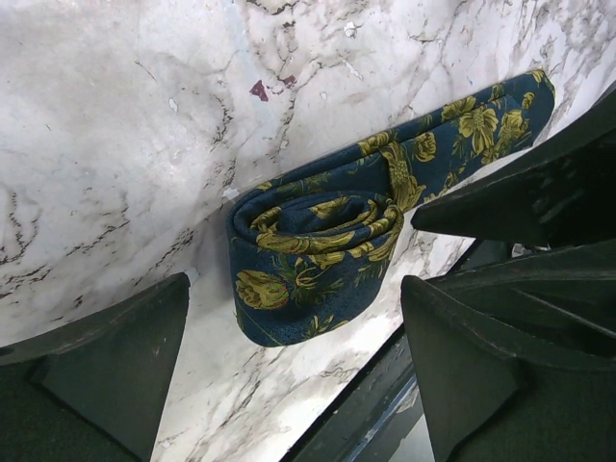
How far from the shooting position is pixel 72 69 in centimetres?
11.6

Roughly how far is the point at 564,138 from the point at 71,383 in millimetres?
199

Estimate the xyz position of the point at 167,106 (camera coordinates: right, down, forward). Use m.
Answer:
(-0.053, -0.048, 0.138)

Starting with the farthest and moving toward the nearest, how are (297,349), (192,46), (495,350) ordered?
(297,349) > (192,46) > (495,350)

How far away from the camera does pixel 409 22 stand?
0.212 m

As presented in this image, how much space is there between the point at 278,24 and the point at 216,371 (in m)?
0.163

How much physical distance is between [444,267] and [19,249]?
294 mm

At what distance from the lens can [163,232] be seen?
15.0 cm

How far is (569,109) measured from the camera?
431 millimetres

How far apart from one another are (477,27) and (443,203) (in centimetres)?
15.9

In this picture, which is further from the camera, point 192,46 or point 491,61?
point 491,61

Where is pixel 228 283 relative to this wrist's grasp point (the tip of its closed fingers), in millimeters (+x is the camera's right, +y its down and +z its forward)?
(-32, 4, 30)

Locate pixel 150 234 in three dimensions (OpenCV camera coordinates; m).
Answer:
(-0.063, -0.001, 0.147)

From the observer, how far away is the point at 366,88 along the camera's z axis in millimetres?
204

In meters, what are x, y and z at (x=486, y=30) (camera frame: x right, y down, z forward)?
(0.126, -0.147, 0.268)

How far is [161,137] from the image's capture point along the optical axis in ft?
0.458

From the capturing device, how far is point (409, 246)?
0.913 feet

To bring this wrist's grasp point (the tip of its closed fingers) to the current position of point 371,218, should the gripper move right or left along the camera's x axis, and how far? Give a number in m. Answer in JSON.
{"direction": "right", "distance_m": 0.033}

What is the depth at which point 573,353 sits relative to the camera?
0.243 ft

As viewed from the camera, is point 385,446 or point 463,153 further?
point 385,446

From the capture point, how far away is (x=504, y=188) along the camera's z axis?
0.561 feet

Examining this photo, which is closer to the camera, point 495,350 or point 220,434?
point 495,350

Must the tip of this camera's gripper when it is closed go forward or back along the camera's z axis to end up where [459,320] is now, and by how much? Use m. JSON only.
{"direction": "back", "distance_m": 0.054}

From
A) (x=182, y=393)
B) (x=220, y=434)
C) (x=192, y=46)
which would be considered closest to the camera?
(x=192, y=46)

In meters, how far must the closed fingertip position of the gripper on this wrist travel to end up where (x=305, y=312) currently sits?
0.013

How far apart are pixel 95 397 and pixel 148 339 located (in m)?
0.028

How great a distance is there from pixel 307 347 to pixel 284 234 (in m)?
0.110
